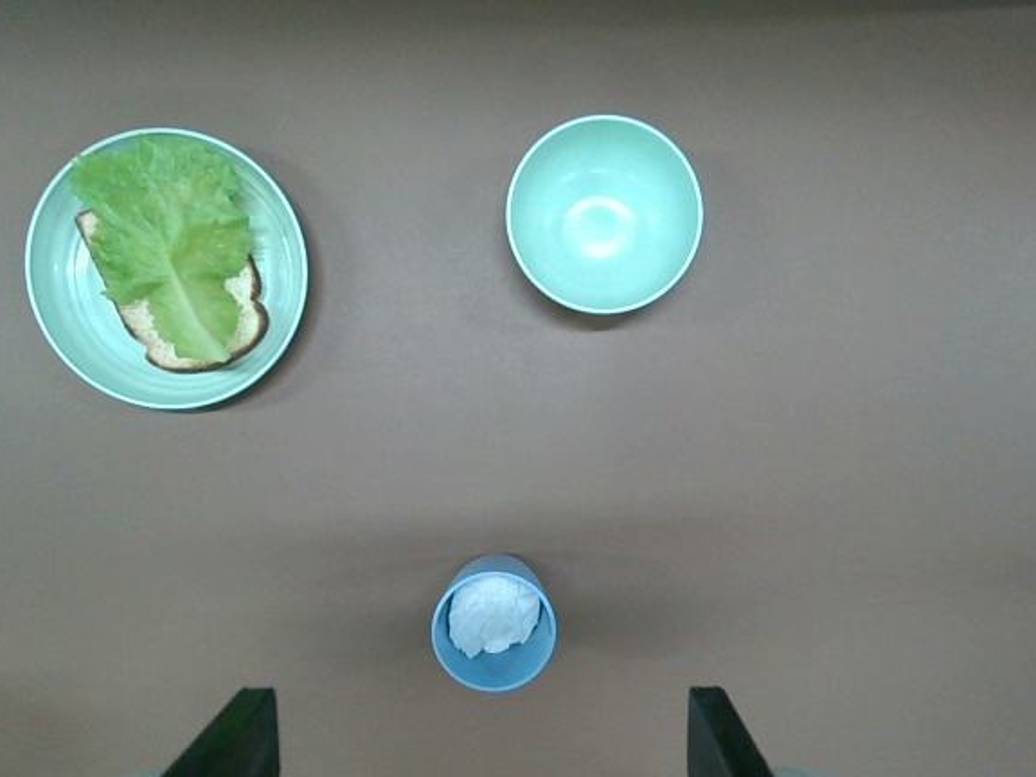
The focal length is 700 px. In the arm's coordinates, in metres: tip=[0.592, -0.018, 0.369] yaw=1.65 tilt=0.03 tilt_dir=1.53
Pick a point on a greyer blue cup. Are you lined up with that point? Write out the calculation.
Greyer blue cup: at (490, 673)
Going straight down, the gripper lands at: (503, 476)
Offset right in the picture ≈ -0.011 m
Offset up in the picture ≈ -0.126 m
Picture right, in the arm's axes = (cos(yaw), sin(yaw)) = (cos(1.65), sin(1.65)) = (-0.079, 0.997)
Picture up, in the arm's axes = (-sin(yaw), cos(yaw)) = (-0.997, -0.079)
Move = offset right × picture right + offset up × picture up = -0.011 × (-0.079, 0.997) + (-0.126) × (-0.997, -0.079) = (0.126, -0.001) m
Target = tip + move = (0.592, -0.018) + (0.126, -0.001) = (0.718, -0.019) m
Length of the move = √(0.126² + (-0.001)²) = 0.126 m
Lined up (within 0.02 m)? 0.126 ≥ 0.02, so no
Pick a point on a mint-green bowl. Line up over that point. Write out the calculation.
Mint-green bowl: at (605, 202)
Going straight down, the gripper lands at: (503, 476)
Offset right in the picture ≈ 0.078 m
Offset up in the picture ≈ 0.204 m
Picture right, in the arm's axes = (cos(yaw), sin(yaw)) = (cos(1.65), sin(1.65)) = (-0.079, 0.997)
Picture up, in the arm's axes = (-sin(yaw), cos(yaw)) = (-0.997, -0.079)
Move = offset right × picture right + offset up × picture up = 0.078 × (-0.079, 0.997) + 0.204 × (-0.997, -0.079) = (-0.210, 0.062) m
Target = tip + move = (0.592, -0.018) + (-0.210, 0.062) = (0.382, 0.044) m
Length of the move = √((-0.210)² + 0.062²) = 0.219 m
Lined up to begin with (within 0.02 m)? 0.219 ≥ 0.02, so no
